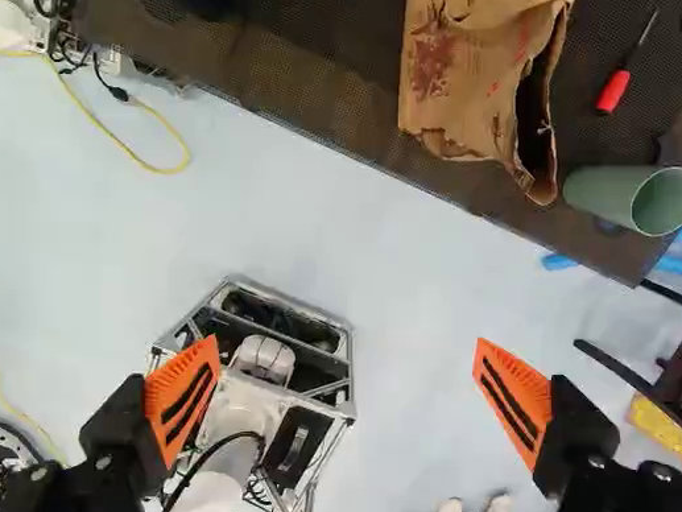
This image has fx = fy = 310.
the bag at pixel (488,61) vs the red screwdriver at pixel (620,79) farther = red screwdriver
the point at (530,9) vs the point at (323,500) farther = point at (323,500)
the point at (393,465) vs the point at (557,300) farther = point at (393,465)
